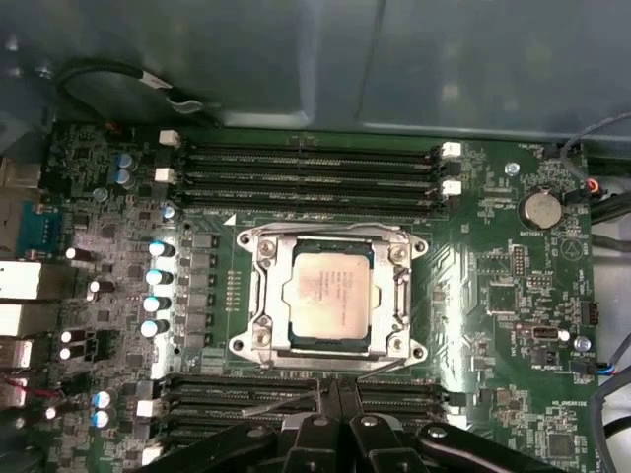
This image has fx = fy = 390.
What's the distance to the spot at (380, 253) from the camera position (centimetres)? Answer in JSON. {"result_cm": 20.4}
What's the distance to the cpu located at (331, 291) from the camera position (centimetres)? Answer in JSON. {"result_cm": 20.0}
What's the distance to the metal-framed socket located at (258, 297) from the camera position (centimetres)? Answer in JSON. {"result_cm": 20.4}
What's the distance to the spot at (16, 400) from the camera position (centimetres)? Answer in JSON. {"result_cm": 18.5}
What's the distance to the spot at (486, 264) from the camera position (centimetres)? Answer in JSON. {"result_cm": 21.1}
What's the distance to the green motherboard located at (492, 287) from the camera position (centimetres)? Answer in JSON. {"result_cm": 20.9}
